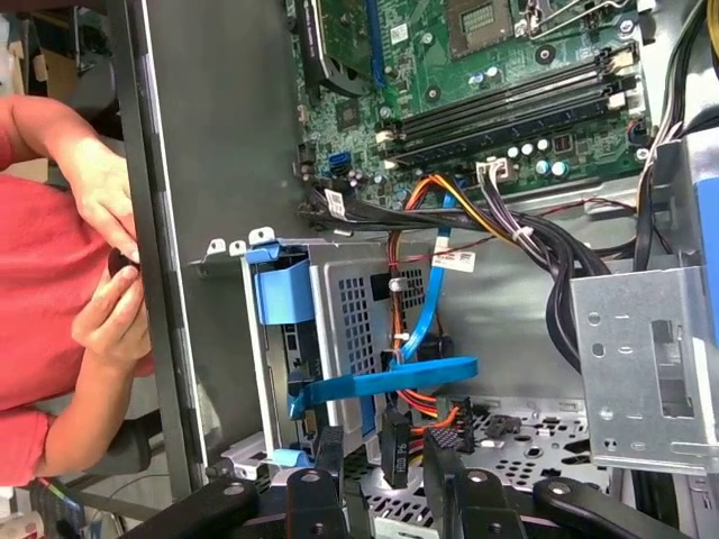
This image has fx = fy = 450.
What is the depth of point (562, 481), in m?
0.109
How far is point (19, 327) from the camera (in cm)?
61.9
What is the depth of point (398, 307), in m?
0.279
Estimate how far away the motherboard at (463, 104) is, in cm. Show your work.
Physical size ≈ 25.2 cm
Opposite edges: (299, 104), (644, 104)
Size in the image = 644 - 299 = 345 px
Depth = focal length · physical size / size in the image = 450 · 25.2 / 345 = 32.9 cm
